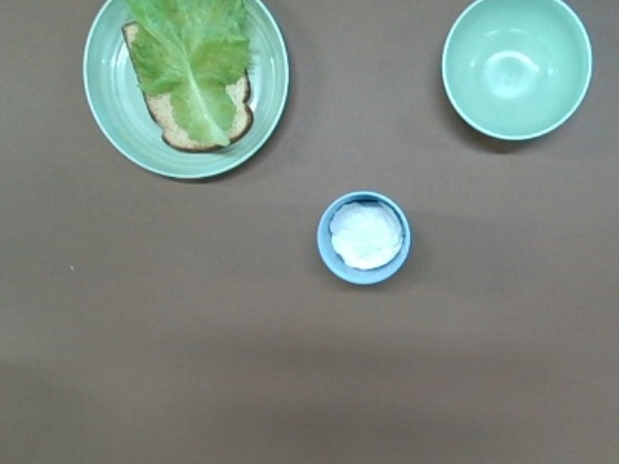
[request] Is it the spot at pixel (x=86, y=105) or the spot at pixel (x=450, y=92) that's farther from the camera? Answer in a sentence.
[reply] Seen from the camera, of the spot at pixel (x=86, y=105) and the spot at pixel (x=450, y=92) the further one is the spot at pixel (x=86, y=105).
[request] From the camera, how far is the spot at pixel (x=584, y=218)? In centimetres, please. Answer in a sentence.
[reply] The spot at pixel (x=584, y=218) is at a depth of 57.7 cm.
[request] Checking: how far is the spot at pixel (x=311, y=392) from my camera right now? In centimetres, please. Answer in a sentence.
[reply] The distance from the camera to the spot at pixel (x=311, y=392) is 62.0 cm.
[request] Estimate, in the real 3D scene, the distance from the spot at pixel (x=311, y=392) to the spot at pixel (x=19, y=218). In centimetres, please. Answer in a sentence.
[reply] Taking depth into account, the spot at pixel (x=311, y=392) and the spot at pixel (x=19, y=218) are 35.3 cm apart.
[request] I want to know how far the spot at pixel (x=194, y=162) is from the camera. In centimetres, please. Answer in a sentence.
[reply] The camera depth at the spot at pixel (x=194, y=162) is 62.1 cm.
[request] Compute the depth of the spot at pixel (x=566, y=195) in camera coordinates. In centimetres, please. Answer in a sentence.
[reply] From the viewpoint of this photo, the spot at pixel (x=566, y=195) is 57.9 cm away.
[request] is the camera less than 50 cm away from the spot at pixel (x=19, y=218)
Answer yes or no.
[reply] no
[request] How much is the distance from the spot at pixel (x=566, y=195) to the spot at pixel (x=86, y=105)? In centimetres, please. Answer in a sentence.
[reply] The real-world distance between the spot at pixel (x=566, y=195) and the spot at pixel (x=86, y=105) is approximately 49.4 cm.
